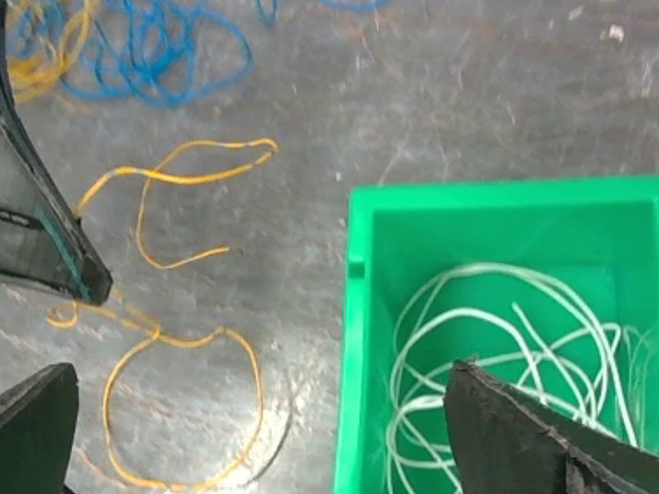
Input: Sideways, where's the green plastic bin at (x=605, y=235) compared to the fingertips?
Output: 5.4 in right
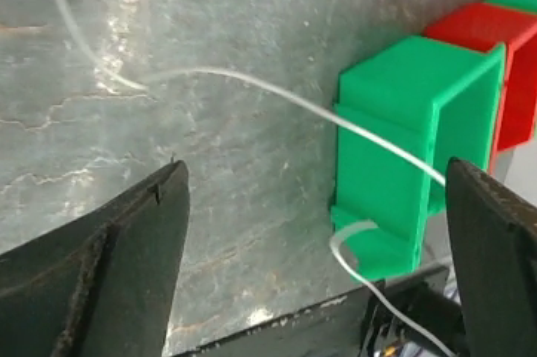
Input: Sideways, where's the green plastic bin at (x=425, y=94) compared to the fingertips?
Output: 2.6 in right
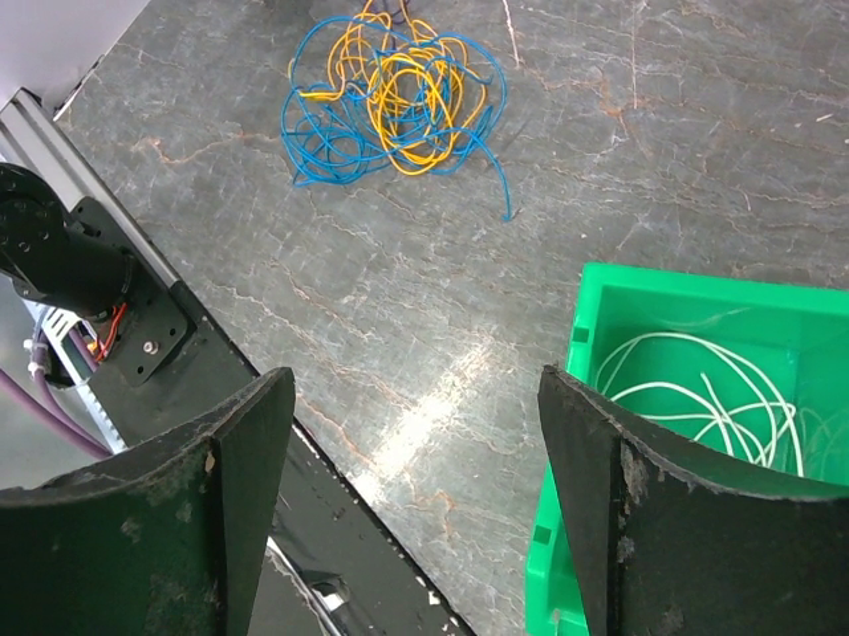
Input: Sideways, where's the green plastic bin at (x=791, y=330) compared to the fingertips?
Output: 6.7 in right
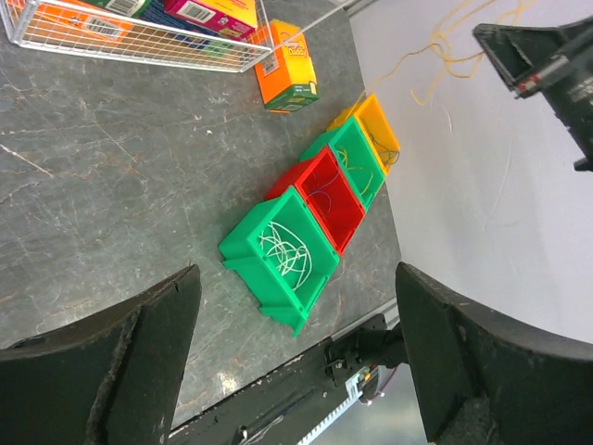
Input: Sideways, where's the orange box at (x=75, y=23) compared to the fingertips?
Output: 8.8 in left
